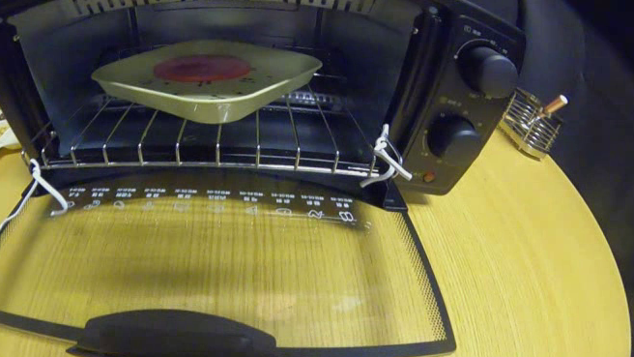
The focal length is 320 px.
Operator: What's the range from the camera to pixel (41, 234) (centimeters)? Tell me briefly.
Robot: Somewhere near 14.8 centimetres.
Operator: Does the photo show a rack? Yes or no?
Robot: Yes.
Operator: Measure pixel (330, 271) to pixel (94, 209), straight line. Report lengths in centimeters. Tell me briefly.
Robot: Roughly 16.5 centimetres in a straight line.
